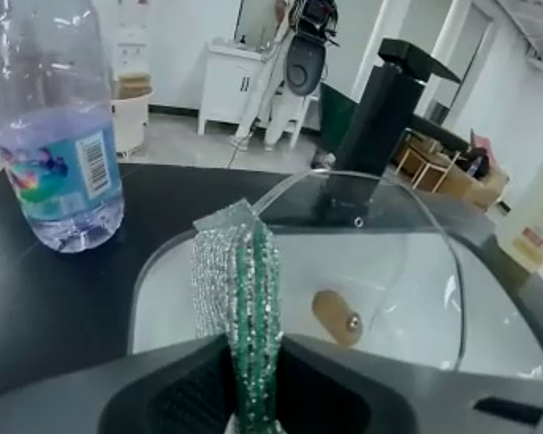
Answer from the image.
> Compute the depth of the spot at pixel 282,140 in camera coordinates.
About 92.6 inches
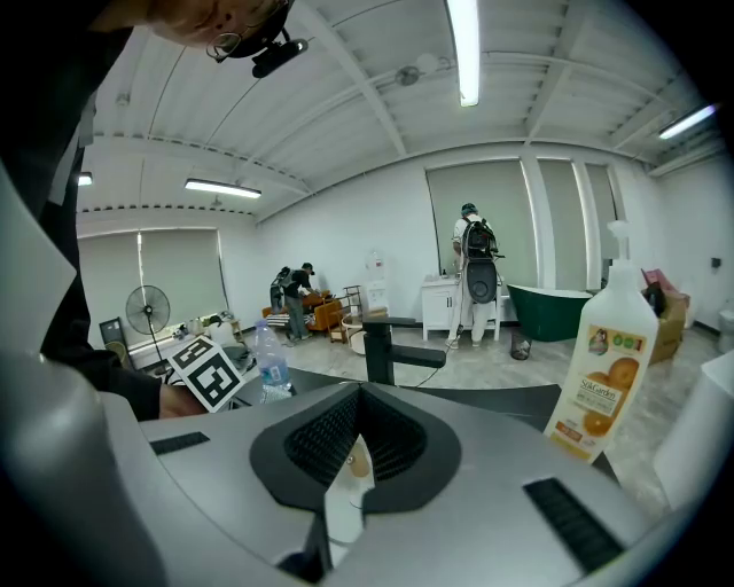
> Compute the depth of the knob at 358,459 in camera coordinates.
About 9.8 inches
